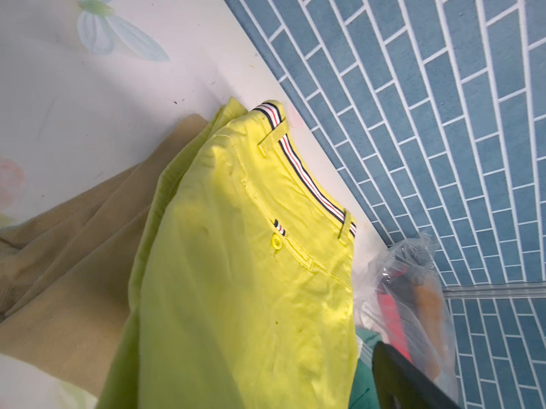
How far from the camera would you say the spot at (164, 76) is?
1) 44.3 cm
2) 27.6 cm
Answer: 2
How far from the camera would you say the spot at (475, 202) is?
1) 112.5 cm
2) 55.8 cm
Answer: 2
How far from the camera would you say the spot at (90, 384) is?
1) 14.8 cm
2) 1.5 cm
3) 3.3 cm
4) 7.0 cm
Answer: 1
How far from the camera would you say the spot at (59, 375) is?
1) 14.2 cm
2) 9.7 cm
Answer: 1
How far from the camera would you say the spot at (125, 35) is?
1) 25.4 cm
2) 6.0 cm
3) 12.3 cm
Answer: 1
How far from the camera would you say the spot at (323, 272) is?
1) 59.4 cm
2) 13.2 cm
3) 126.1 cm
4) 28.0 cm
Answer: 4
